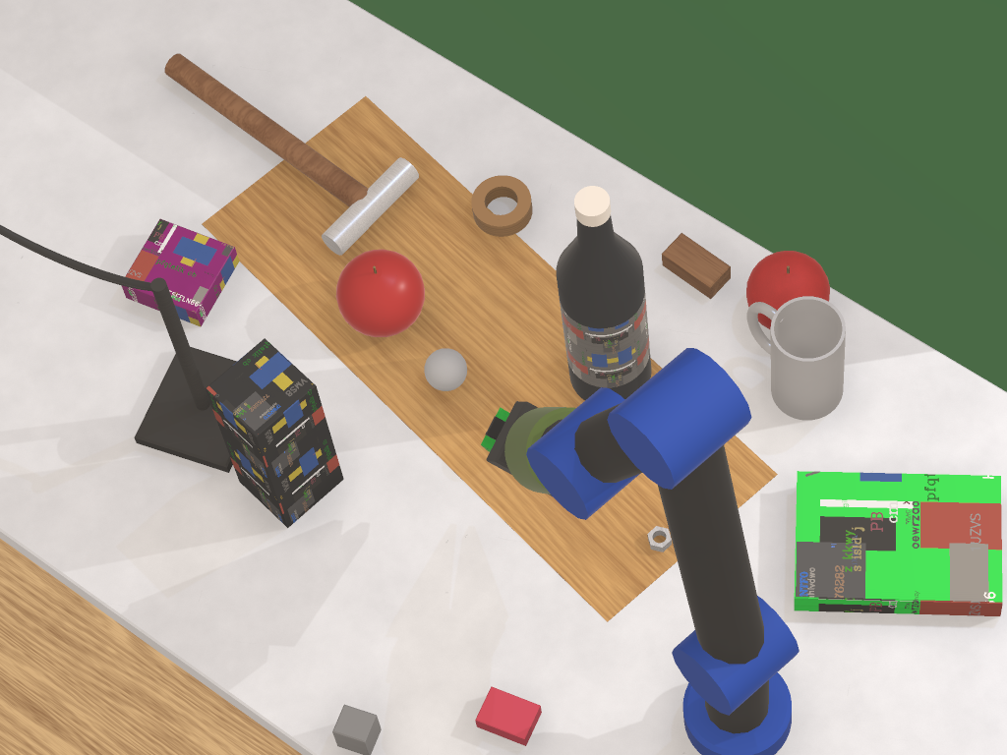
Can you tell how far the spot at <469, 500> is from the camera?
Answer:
~265 cm
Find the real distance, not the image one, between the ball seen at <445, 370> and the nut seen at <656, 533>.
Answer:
~25 cm
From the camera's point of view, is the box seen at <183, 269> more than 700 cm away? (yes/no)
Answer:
no
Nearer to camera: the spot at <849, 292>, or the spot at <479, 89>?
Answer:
the spot at <479, 89>
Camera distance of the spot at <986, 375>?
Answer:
~332 cm
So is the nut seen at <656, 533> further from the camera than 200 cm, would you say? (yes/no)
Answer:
yes
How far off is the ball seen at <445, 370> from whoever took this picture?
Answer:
~268 cm
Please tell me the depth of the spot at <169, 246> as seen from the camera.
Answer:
~278 cm
